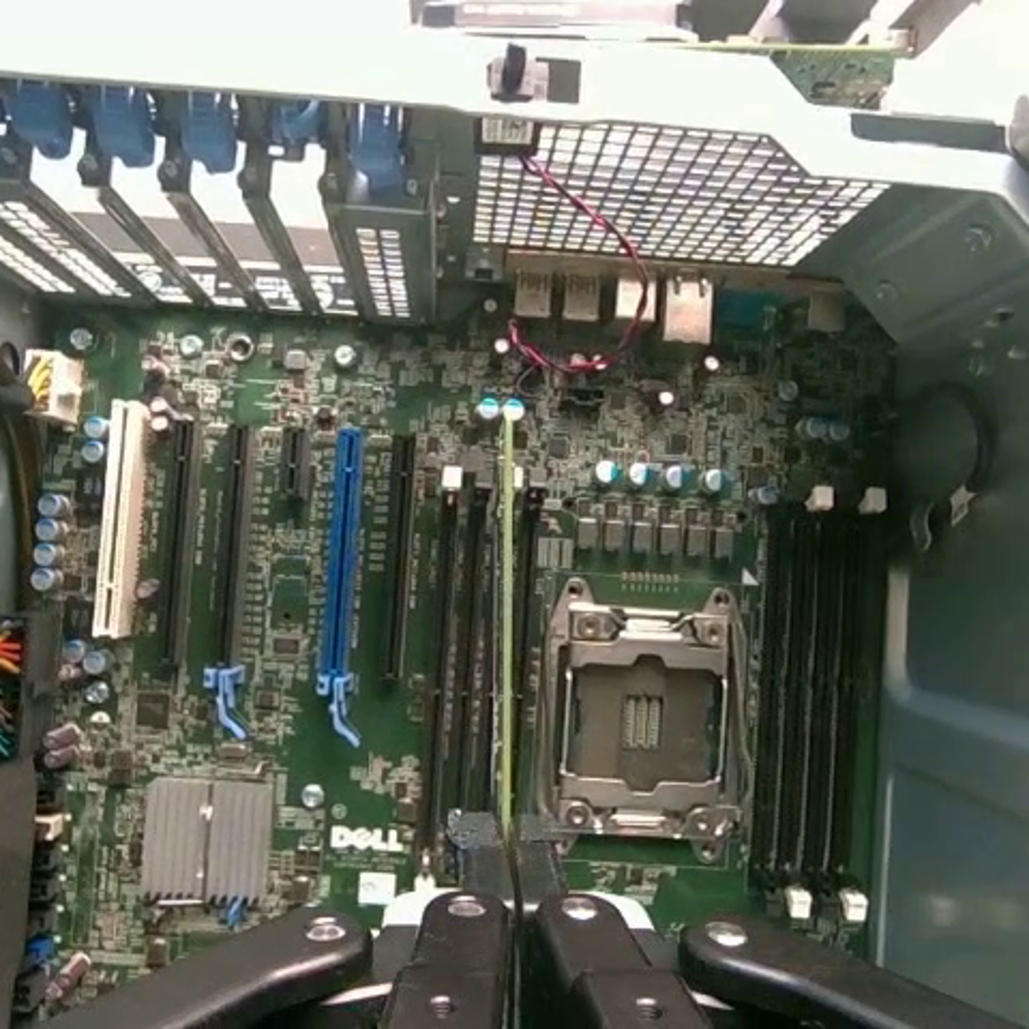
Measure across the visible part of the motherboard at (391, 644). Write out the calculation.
Physical size ≈ 30.4 cm
Endpoints: (62, 653), (868, 632)
Apparent size = √((868 - 62)² + (653 - 632)²) = 806 px
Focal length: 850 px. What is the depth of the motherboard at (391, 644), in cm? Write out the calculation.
Distance from the camera = focal length × physical size / apparent size = 850 × 30.4 / 806 = 32.1 cm
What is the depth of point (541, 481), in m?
0.304
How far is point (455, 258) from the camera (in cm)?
30.4
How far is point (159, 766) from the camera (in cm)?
31.5
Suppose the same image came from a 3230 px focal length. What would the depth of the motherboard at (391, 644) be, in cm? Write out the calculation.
Distance from the camera = focal length × physical size / apparent size = 3230 × 30.4 / 806 = 121.8 cm
